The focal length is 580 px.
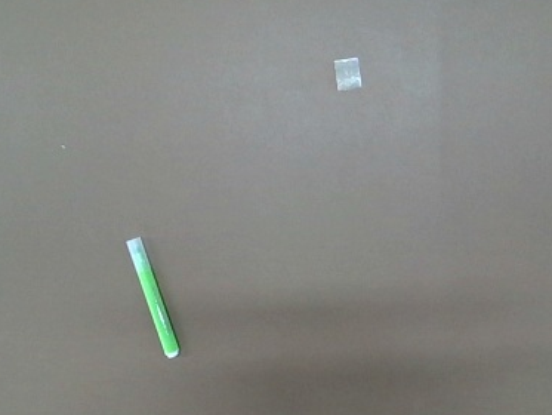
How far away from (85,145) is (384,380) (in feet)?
1.29

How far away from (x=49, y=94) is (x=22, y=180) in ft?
0.30

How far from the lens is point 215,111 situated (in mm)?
583

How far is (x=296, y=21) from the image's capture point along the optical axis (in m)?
0.57

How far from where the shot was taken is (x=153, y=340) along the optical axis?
0.61 m

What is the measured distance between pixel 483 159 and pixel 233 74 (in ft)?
0.85

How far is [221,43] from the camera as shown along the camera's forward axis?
0.58 m

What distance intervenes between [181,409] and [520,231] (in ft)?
1.32

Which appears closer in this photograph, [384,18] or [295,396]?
[384,18]

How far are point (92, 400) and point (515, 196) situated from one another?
1.635 feet

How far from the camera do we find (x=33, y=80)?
0.60m

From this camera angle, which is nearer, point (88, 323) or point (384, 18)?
point (384, 18)

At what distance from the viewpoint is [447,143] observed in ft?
1.85

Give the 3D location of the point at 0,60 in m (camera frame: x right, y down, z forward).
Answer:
(-0.277, -0.147, 0.600)

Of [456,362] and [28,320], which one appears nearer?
[456,362]

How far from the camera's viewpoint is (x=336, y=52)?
22.28 inches

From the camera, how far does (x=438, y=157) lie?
1.855 feet

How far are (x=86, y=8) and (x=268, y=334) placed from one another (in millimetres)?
374

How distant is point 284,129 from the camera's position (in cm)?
57.8

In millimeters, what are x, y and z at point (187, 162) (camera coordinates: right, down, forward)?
(-89, -45, 591)

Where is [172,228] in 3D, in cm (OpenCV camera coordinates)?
(-10.6, 2.3, 59.9)
